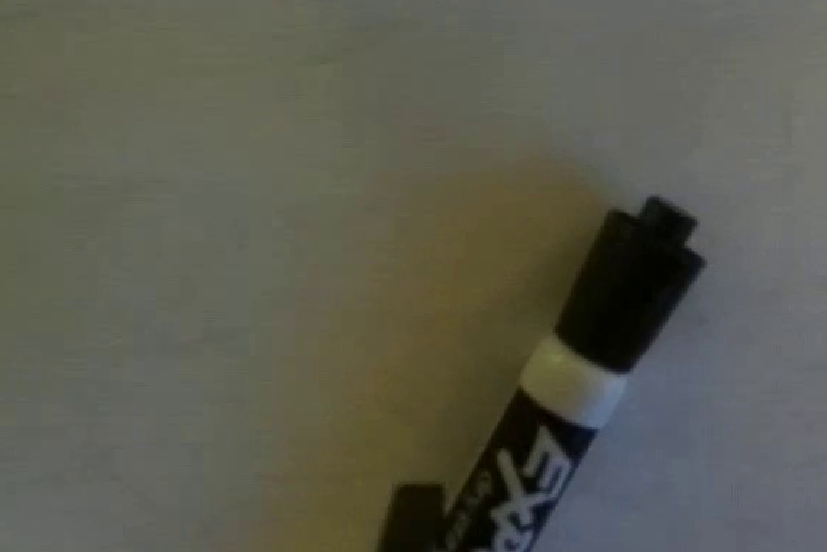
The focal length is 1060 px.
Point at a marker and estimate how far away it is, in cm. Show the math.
Position in the image: (639, 268)
Endpoints: (510, 400), (589, 446)
Size in the image = sqrt((589 - 510)^2 + (446 - 400)^2) = 91 px
Real size: about 1.6 cm
Distance = focal length * real size / size in the image = 1060 * 1.6 / 91 = 18.6 cm
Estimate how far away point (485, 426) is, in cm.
19.9
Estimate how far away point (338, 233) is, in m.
0.184
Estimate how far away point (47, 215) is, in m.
0.180
